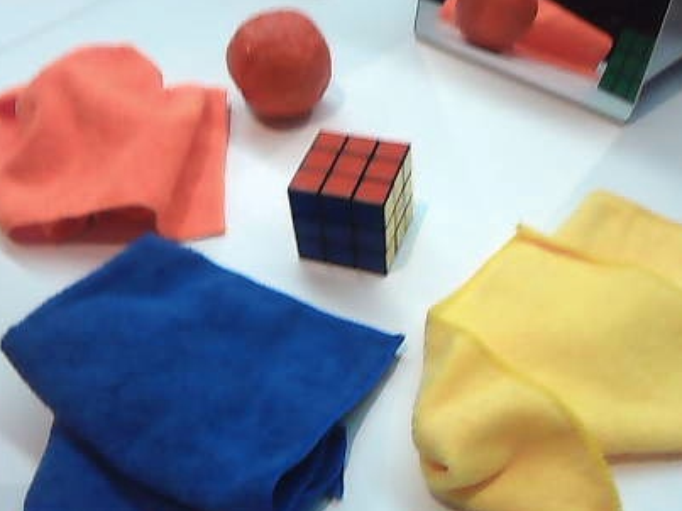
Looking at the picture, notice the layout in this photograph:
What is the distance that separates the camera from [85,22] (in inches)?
27.31

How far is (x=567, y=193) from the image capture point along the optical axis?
49.2 cm

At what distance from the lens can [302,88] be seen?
0.539m

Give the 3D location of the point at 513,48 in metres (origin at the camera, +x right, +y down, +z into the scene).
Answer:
(0.129, -0.154, 0.579)

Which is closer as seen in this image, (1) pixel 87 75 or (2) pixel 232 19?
(1) pixel 87 75

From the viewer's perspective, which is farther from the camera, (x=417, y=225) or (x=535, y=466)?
(x=417, y=225)

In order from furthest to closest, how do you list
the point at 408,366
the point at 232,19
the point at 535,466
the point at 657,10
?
1. the point at 232,19
2. the point at 657,10
3. the point at 408,366
4. the point at 535,466

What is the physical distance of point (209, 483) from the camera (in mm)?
339

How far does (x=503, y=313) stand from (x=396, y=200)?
0.093 metres

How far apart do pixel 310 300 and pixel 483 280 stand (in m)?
0.100

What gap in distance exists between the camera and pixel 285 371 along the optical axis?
1.300 ft

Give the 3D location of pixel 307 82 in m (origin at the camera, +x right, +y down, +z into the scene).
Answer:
(-0.023, -0.119, 0.537)

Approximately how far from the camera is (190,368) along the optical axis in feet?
1.262

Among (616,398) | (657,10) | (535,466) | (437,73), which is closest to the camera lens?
(535,466)

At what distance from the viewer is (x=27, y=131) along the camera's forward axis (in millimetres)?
509

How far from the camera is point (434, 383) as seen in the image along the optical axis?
1.143 feet

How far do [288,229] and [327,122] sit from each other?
0.371 ft

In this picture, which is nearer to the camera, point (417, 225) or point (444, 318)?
point (444, 318)

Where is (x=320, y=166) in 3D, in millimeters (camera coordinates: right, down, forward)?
(-11, -51, 441)

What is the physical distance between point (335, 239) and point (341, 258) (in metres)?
0.015

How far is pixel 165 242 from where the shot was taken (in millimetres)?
447

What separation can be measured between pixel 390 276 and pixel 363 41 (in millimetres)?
264

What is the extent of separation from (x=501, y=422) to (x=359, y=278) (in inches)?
5.90
